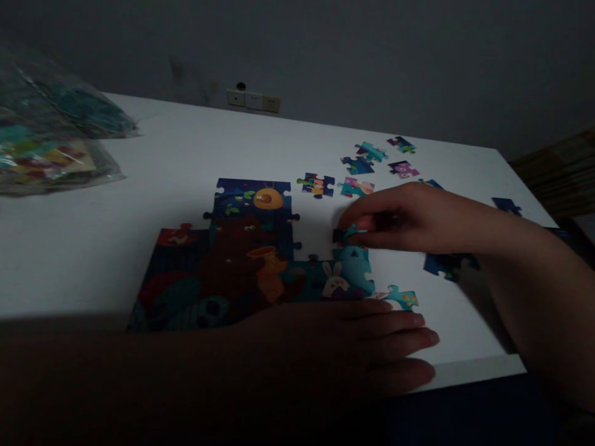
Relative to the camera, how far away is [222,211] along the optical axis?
22.3 centimetres

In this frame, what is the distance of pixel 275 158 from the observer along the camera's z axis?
277 mm

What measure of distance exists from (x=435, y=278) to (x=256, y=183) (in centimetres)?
26.9

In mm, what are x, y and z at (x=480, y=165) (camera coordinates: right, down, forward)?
(361, -150, 354)

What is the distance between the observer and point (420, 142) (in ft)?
1.176

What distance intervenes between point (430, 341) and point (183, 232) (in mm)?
280

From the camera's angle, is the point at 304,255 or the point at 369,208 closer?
the point at 369,208

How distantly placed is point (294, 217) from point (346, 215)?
6.4 centimetres

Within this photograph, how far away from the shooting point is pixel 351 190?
26.9 cm

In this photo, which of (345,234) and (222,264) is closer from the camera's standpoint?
(222,264)

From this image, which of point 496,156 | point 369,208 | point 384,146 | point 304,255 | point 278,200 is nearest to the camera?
point 369,208

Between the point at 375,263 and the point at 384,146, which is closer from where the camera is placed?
the point at 375,263

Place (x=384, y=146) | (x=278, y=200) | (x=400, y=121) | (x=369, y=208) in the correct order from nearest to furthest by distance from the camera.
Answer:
(x=369, y=208), (x=278, y=200), (x=384, y=146), (x=400, y=121)

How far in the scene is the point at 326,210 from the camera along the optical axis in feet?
0.806

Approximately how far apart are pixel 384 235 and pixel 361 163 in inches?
7.42

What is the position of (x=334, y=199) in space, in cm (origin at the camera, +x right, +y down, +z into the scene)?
(5.0, -4.3, 25.6)

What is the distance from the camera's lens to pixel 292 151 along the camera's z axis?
291mm

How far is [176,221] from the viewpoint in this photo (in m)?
0.209

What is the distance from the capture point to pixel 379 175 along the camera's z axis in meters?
0.294

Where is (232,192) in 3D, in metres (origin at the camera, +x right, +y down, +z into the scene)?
(-0.079, -0.050, 0.237)

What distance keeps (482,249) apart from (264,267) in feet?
0.629

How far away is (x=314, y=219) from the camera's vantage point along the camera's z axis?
236 mm

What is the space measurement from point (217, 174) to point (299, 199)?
0.366 ft
